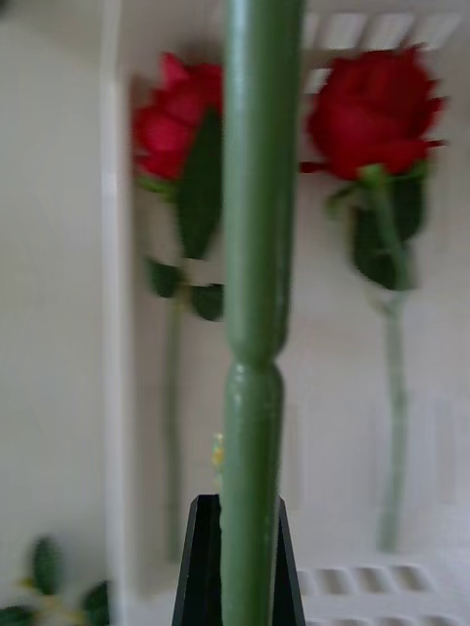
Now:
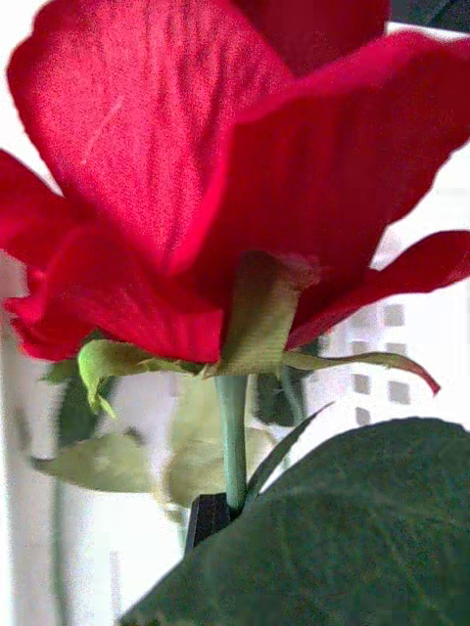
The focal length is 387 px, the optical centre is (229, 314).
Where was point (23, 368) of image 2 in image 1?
[145, 219]
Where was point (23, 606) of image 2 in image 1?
[137, 446]
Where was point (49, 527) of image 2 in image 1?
[162, 374]
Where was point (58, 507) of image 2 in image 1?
[171, 354]
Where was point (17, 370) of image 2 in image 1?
[139, 220]
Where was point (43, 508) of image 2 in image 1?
[157, 355]
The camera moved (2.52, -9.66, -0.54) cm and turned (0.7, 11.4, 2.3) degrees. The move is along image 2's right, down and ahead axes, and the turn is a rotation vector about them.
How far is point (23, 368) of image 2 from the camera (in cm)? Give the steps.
Same point in image 1: (145, 219)
Lens distortion: small
Corrected for the turn = (145, 219) rotated by (-0.7, -11.4, -2.3) degrees = (56, 223)
Shift in y = 223 − 368 = -145 px
Pixels from centre = 223 − 314 = -91 px
Depth = (focal length × move down − pixels from centre × move ahead) ÷ shift = (387 × (-9.66) − (-91) × (-0.54)) ÷ (-145) = (-3738.42 − 49.14) ÷ (-145) = -3787.56 ÷ (-145) = 26.1 cm
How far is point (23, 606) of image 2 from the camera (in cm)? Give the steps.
Same point in image 1: (137, 446)
Lens distortion: too large to triangulate
Depth ≈ 25.4 cm
